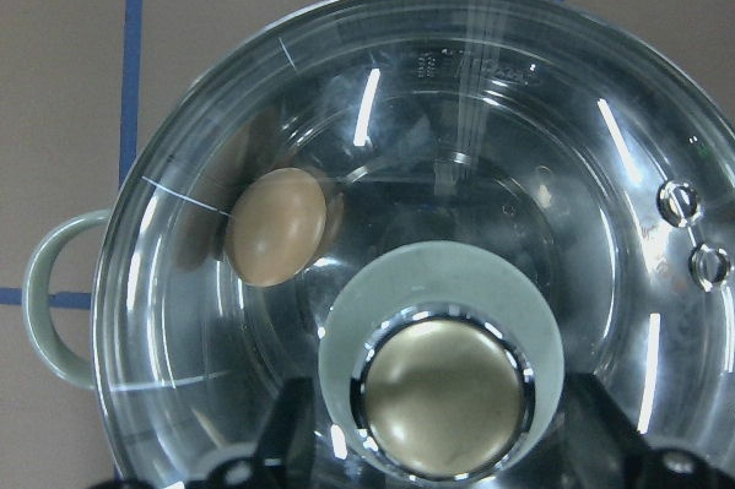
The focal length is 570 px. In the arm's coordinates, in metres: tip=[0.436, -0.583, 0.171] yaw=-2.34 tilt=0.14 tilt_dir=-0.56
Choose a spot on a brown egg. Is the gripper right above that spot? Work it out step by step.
Brown egg: at (276, 222)
Going straight down, the gripper lands at: (437, 400)
Gap right in the picture ≈ -0.069 m
Gap up in the picture ≈ 0.049 m
Picture right, in the arm's axes = (cos(yaw), sin(yaw)) = (cos(-2.34), sin(-2.34)) = (-0.696, -0.718)
Picture up, in the arm's axes = (-sin(yaw), cos(yaw)) = (0.718, -0.696)
Move = gap right * picture right + gap up * picture up = -0.069 * (-0.696, -0.718) + 0.049 * (0.718, -0.696) = (0.083, 0.015) m
Target = tip + move = (0.436, -0.583) + (0.083, 0.015) = (0.519, -0.568) m
Distance to move = sqrt(0.083^2 + 0.015^2) = 0.084 m
Lined up (within 0.02 m)? 0.084 >= 0.02, so no
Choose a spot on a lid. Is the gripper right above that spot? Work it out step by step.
Lid: at (497, 124)
Going straight down, the gripper lands at: (437, 400)
Gap right in the picture ≈ 0.034 m
Gap up in the picture ≈ 0.093 m
Picture right, in the arm's axes = (cos(yaw), sin(yaw)) = (cos(-2.34), sin(-2.34)) = (-0.696, -0.718)
Picture up, in the arm's axes = (-sin(yaw), cos(yaw)) = (0.718, -0.696)
Move = gap right * picture right + gap up * picture up = 0.034 * (-0.696, -0.718) + 0.093 * (0.718, -0.696) = (0.043, -0.089) m
Target = tip + move = (0.436, -0.583) + (0.043, -0.089) = (0.479, -0.672) m
Distance to move = sqrt(0.043^2 + (-0.089)^2) = 0.099 m
Lined up (within 0.02 m)? 0.099 >= 0.02, so no
